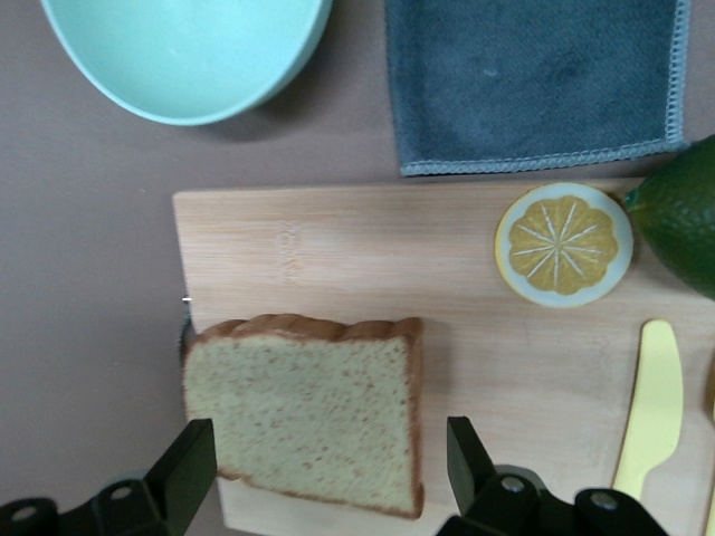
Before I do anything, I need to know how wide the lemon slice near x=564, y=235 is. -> 0.06 m
